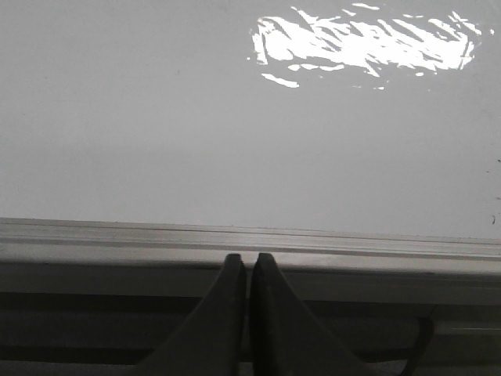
**Question:** from the fingertips, is the whiteboard located at (234, 141) under 10 centimeters away
**Answer:** Yep.

